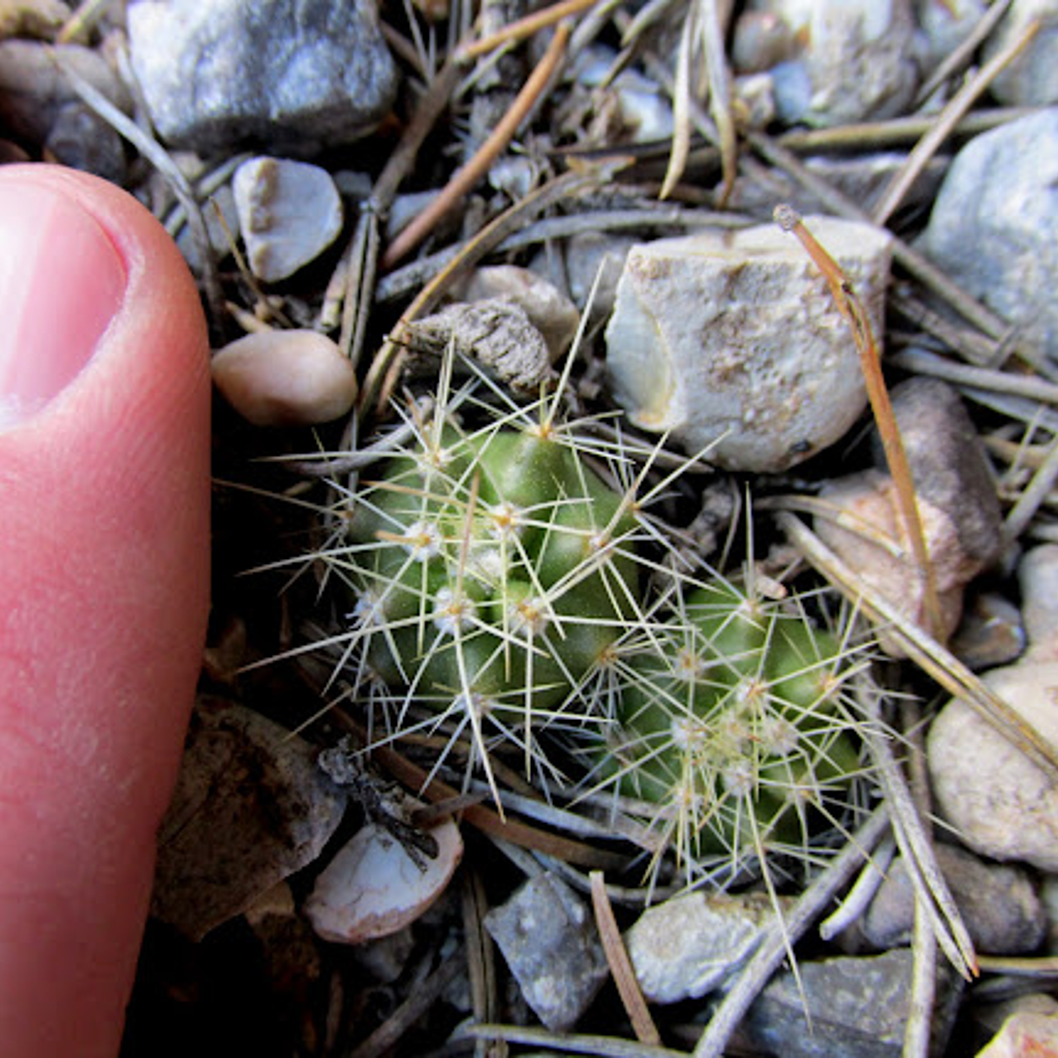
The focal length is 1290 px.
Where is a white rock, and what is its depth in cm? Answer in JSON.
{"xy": [745, 342], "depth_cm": 6.2}
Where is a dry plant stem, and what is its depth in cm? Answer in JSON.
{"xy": [875, 403], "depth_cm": 5.8}
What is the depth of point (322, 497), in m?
0.062
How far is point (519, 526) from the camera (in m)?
0.056
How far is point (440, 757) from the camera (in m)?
0.061
